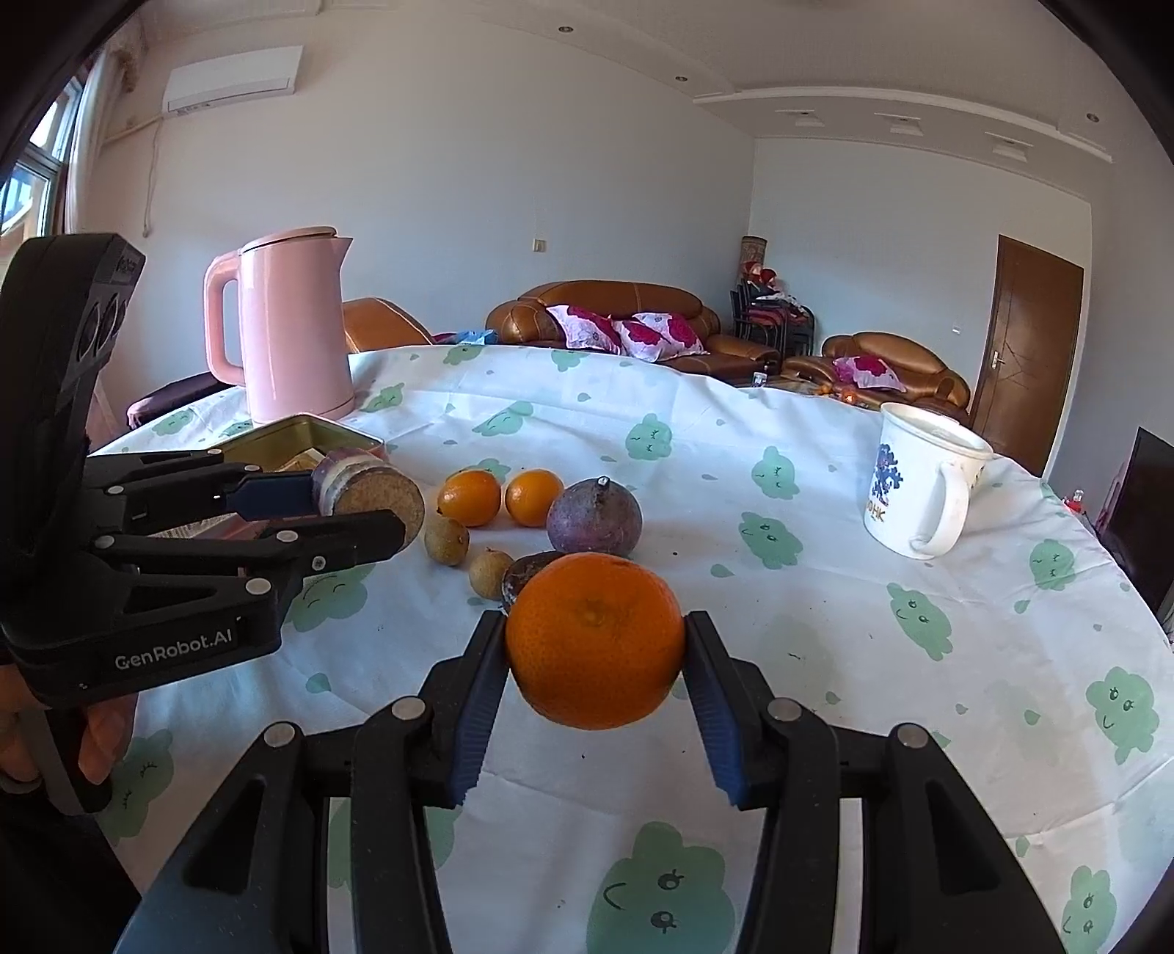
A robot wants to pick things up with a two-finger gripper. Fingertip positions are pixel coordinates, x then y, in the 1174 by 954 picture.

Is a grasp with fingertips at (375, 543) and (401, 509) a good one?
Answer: No

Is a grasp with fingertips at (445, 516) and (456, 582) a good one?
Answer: No

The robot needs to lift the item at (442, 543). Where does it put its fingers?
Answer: [[400, 564], [495, 540]]

